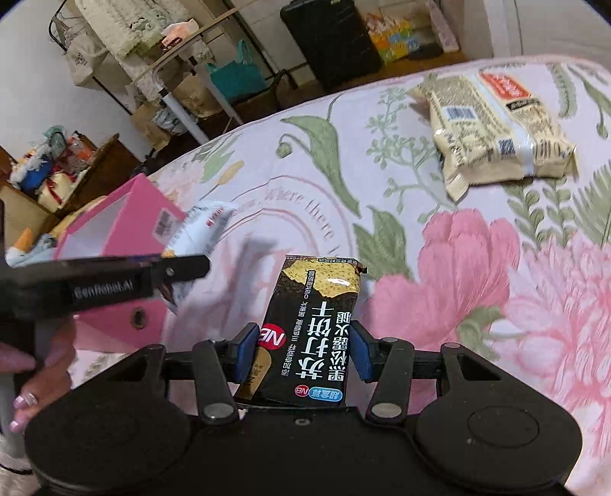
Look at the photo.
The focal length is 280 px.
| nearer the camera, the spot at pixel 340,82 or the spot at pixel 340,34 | spot at pixel 340,34 |
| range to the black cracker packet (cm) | 13.6 |
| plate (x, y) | Can't see any plate |
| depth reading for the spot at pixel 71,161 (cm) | 99.2 |
